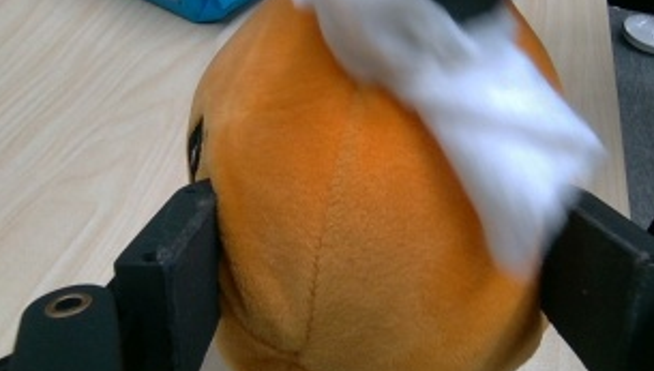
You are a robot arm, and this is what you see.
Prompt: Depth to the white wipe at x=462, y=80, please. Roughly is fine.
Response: about 7 cm

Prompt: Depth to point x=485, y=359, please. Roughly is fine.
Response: about 8 cm

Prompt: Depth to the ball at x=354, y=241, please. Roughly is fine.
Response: about 7 cm

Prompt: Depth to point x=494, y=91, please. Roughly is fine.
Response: about 7 cm

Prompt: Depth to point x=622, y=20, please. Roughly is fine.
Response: about 142 cm

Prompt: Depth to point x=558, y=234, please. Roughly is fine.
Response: about 8 cm

